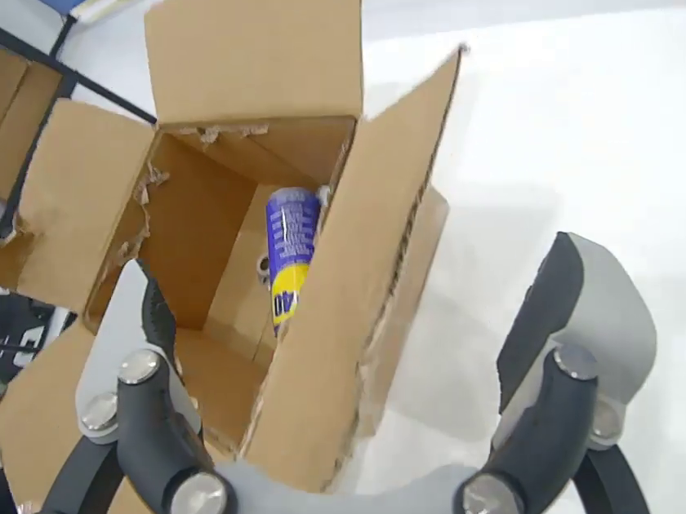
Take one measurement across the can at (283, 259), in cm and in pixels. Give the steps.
Physical size: about 14.7 cm
Endpoints: (273, 325), (296, 186)
Size in the image = sqrt((296 - 273)^2 + (325 - 186)^2) = 141 px
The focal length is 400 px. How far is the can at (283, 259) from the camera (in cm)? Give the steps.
Distance from the camera = focal length * physical size / size in the image = 400 * 14.7 / 141 = 41.7 cm
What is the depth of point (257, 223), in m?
0.54
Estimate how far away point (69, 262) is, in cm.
41.5
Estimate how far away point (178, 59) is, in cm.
41.2
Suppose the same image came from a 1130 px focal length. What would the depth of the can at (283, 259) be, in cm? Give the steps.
Distance from the camera = focal length * physical size / size in the image = 1130 * 14.7 / 141 = 117.8 cm
